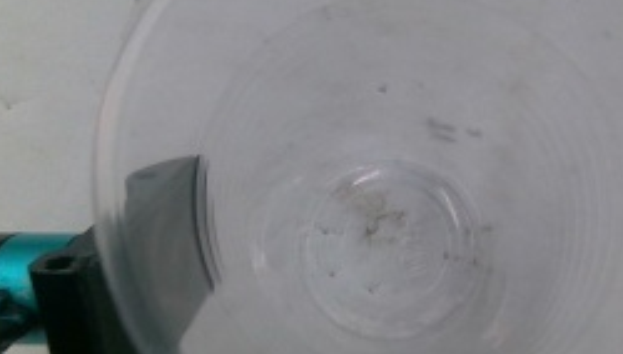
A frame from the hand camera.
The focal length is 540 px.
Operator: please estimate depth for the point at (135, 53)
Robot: 167 mm, roughly.
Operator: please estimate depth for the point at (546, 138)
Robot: 149 mm, roughly.
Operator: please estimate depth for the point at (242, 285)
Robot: 145 mm, roughly.
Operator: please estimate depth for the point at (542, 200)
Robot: 145 mm, roughly.
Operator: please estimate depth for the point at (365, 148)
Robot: 154 mm, roughly.
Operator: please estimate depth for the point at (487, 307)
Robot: 139 mm, roughly.
